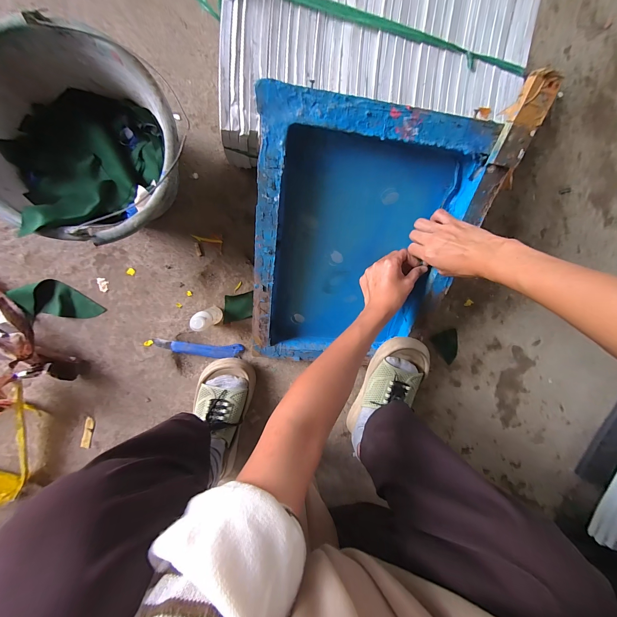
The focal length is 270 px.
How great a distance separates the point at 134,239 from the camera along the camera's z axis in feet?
1.643

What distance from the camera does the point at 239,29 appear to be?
13.62 inches

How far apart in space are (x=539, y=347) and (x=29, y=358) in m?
0.988

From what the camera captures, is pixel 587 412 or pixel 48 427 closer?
pixel 48 427

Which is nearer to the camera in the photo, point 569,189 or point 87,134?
point 87,134

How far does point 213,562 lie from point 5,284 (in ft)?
2.039

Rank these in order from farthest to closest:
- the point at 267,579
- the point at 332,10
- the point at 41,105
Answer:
the point at 41,105 → the point at 332,10 → the point at 267,579

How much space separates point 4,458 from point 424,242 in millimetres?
867

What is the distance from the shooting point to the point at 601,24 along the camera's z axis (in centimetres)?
50.7

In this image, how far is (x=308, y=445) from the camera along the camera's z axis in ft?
0.806

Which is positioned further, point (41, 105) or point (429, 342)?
point (429, 342)

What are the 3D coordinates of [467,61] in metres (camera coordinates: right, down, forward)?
(0.215, -0.335, 0.371)

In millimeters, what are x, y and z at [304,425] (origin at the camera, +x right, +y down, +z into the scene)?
(-4, 106, 247)

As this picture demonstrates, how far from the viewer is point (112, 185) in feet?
1.336

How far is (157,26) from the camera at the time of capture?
0.457 meters

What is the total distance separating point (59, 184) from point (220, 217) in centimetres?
22.2

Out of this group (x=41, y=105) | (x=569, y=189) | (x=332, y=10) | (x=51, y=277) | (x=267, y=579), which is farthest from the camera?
(x=569, y=189)

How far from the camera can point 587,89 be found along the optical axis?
20.46 inches

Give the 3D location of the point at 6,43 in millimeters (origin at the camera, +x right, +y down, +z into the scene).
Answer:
(-354, -311, 320)

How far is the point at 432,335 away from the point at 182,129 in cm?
61.1

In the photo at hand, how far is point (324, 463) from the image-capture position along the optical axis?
591mm

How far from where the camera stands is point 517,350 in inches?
23.23

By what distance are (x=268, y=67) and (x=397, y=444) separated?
0.534 m
